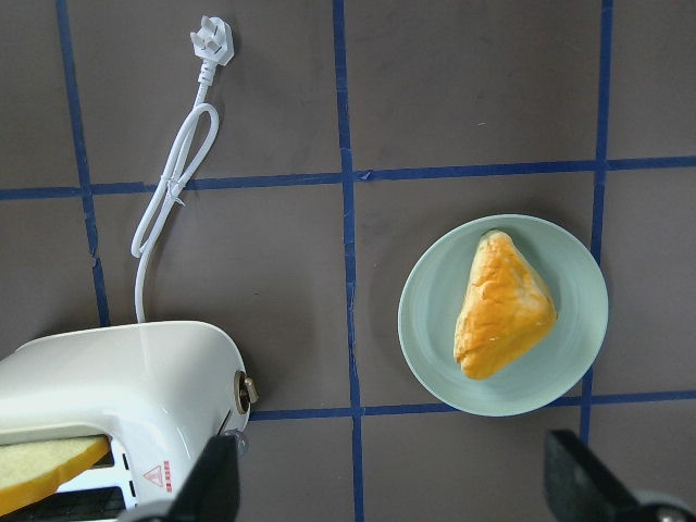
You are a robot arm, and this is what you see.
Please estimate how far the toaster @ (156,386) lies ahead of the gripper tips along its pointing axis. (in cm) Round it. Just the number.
20
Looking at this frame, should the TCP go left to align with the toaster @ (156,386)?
Yes.
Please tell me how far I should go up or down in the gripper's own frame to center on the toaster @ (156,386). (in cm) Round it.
down 5
